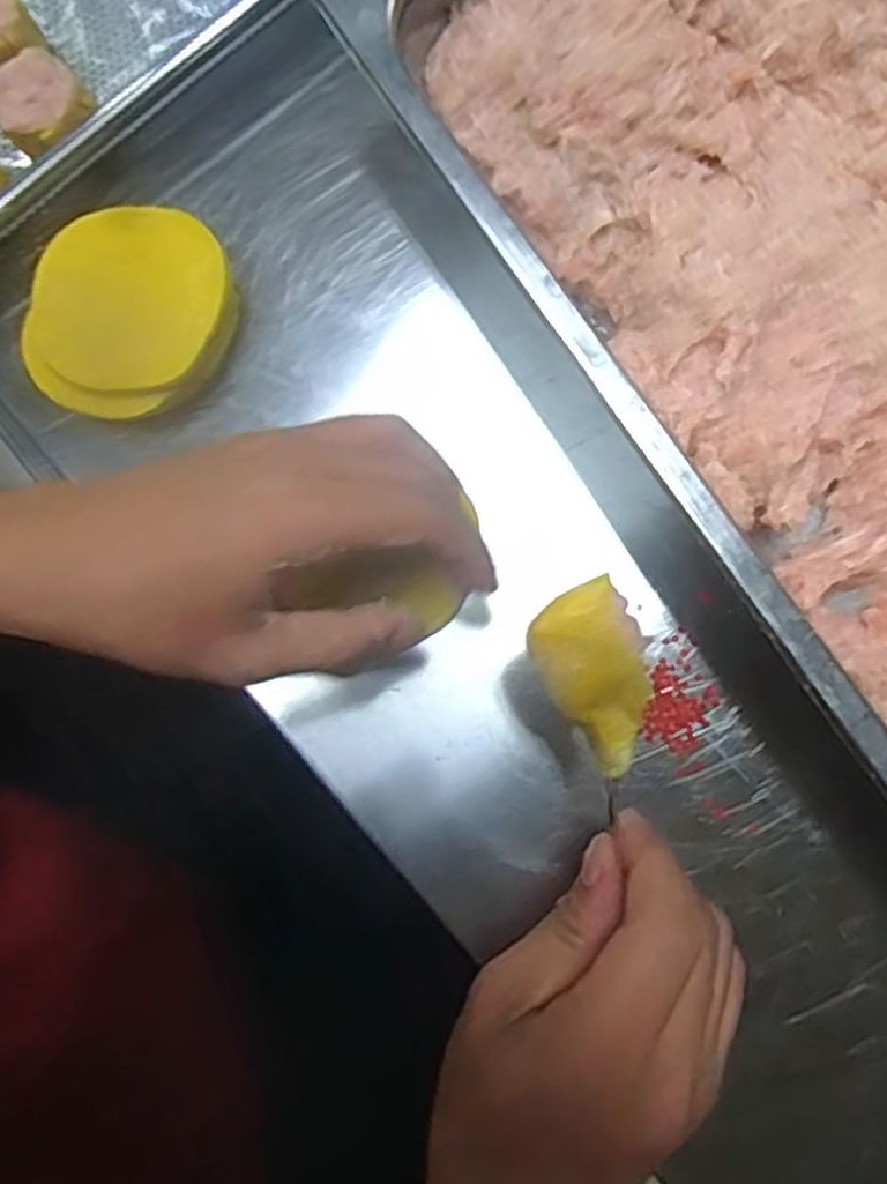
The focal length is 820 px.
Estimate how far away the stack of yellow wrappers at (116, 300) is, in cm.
34.3
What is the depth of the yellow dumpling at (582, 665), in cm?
25.1
